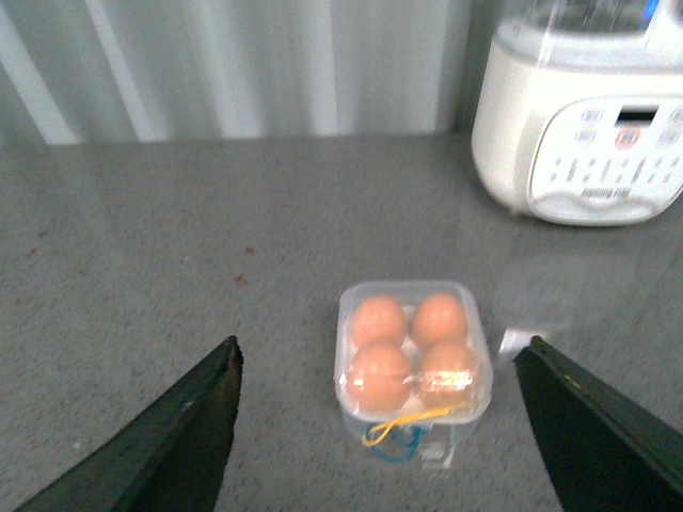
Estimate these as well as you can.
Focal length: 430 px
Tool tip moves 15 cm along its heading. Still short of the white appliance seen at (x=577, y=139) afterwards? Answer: yep
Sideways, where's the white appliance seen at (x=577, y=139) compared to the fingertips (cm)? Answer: Looks like 20.9 cm right.
